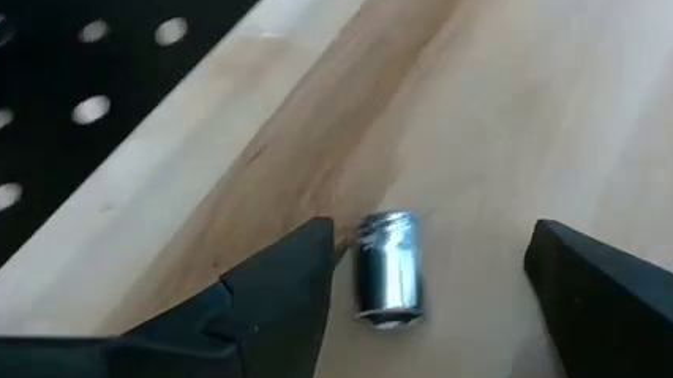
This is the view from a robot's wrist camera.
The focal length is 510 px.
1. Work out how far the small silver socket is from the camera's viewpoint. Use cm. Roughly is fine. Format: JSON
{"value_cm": 10}
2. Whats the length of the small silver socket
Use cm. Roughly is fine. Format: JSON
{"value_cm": 2}
